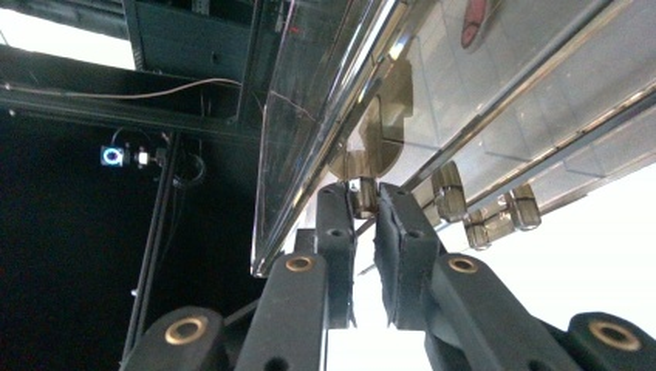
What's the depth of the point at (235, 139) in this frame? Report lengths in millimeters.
~1335 mm
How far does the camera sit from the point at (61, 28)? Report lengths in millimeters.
~1759 mm
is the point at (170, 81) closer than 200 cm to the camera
Yes
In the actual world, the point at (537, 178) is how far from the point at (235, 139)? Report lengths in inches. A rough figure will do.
~52 in
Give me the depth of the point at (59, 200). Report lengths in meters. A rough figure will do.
~1.14 m
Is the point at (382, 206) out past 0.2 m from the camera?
No
